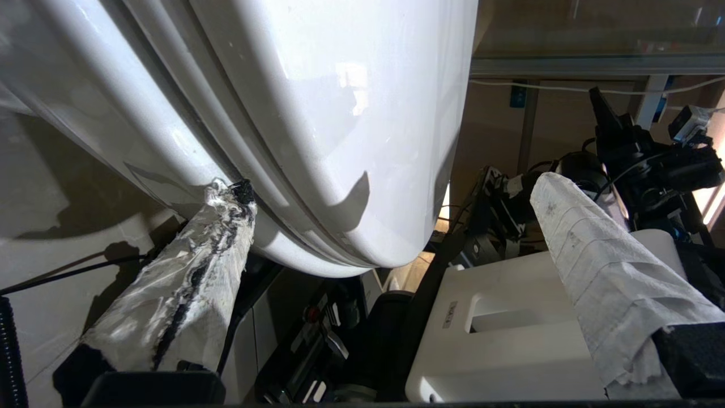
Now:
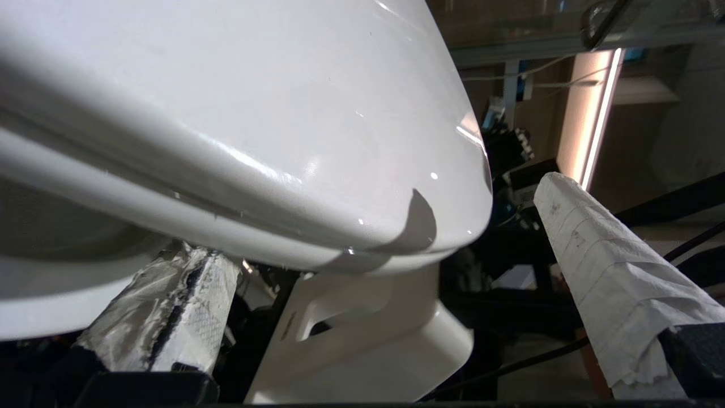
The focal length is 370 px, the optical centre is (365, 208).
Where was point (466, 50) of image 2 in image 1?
[601, 57]
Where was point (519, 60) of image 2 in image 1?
[668, 76]
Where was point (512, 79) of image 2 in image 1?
[655, 96]
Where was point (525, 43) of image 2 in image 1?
[676, 57]
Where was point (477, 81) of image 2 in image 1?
[607, 92]
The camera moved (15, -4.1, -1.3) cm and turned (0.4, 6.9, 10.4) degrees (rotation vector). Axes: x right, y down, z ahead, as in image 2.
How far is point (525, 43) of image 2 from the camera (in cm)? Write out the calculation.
Same point in image 1: (676, 57)
Lens distortion: small
Corrected for the turn = (676, 57) rotated by (-0.4, -6.9, -10.4) degrees = (578, 27)
Shift in x = 578 - 525 = 53 px
Pixels from centre = 578 - 365 = 213 px
Depth = (focal length * move right - pixels from centre * move ahead) / shift = (370 * 15 - 213 * (-1.3)) / 53 = (5550 - (-276.9)) / 53 = 5826.9 / 53 = 109.9 cm
